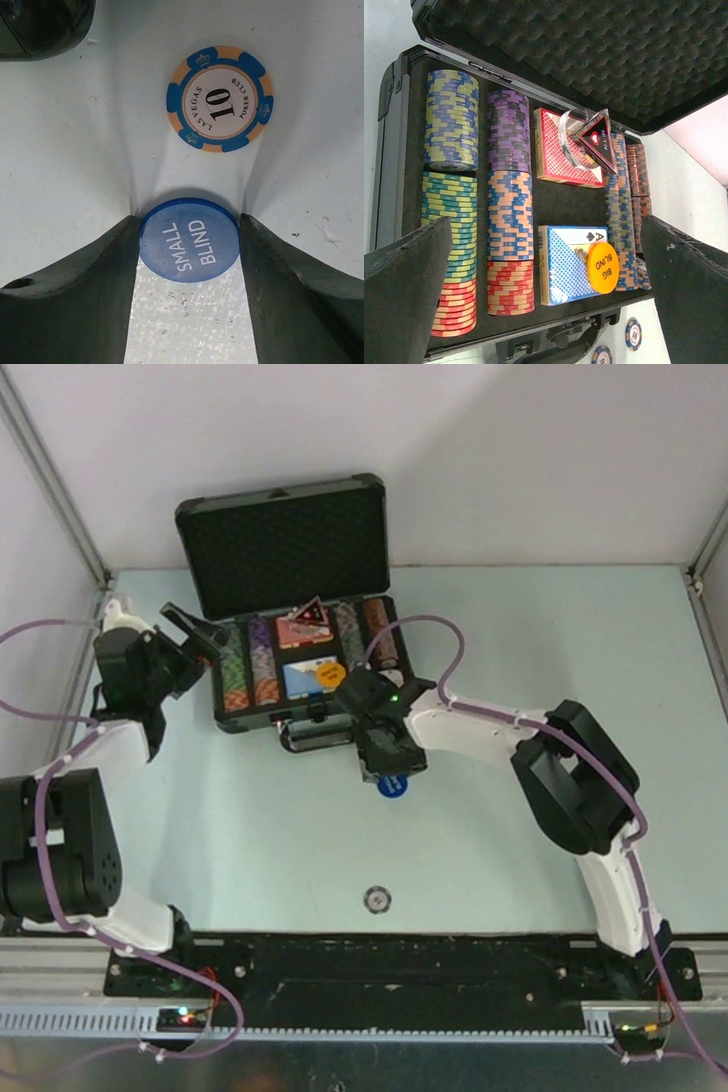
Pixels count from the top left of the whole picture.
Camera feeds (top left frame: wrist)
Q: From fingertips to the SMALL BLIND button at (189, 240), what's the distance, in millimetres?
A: 10 mm
